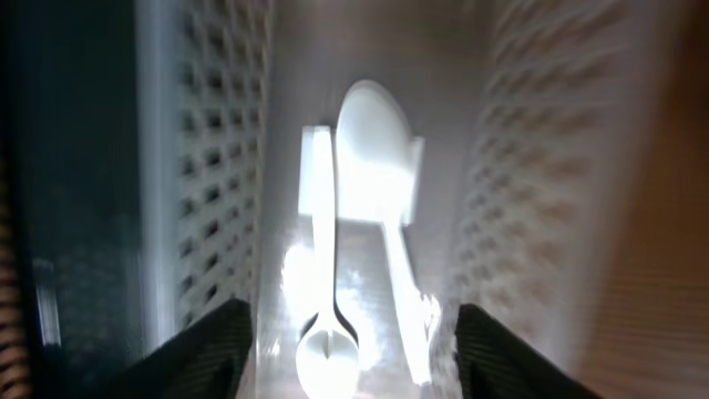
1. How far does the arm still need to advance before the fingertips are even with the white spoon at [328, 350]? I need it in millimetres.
80 millimetres.
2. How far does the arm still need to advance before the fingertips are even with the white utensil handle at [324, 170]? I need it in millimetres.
99 millimetres.
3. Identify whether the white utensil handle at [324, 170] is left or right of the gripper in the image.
Left.
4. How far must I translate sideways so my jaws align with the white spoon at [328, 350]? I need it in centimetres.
Left 1.4 centimetres.
